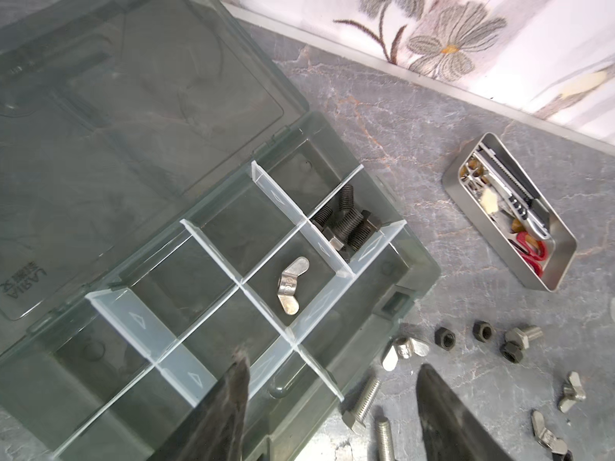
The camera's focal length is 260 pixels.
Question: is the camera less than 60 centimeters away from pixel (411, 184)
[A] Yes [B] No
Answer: [A]

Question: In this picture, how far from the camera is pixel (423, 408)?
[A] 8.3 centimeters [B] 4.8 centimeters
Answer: [A]

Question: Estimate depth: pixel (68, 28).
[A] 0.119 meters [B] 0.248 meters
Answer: [B]

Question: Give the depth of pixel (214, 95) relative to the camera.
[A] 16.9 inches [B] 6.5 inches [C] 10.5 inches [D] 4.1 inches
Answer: [C]

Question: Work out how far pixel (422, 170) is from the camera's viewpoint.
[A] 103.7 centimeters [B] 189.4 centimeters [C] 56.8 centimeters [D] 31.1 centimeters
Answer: [D]

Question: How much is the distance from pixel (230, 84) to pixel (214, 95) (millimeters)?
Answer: 20 millimeters

